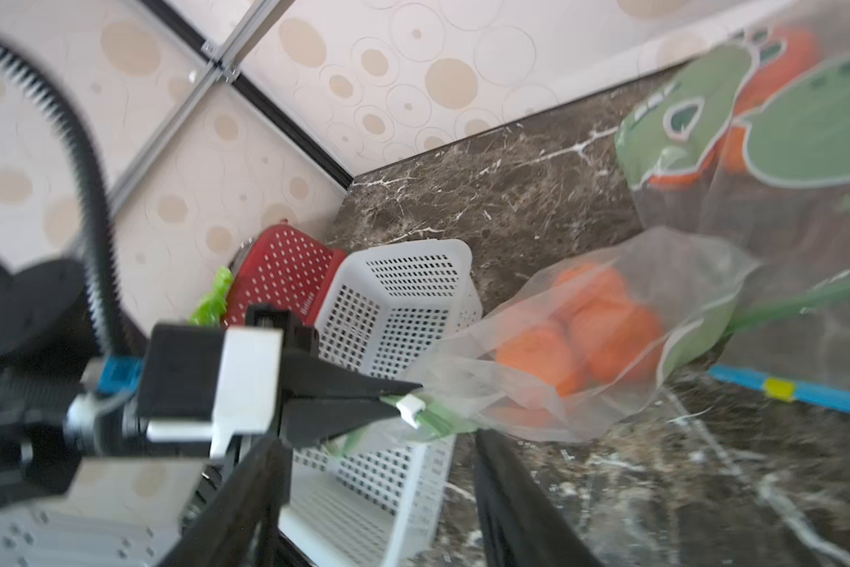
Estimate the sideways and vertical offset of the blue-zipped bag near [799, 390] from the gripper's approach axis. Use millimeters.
Right: 283 millimetres, down: 109 millimetres
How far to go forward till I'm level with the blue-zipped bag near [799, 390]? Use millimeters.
122 millimetres
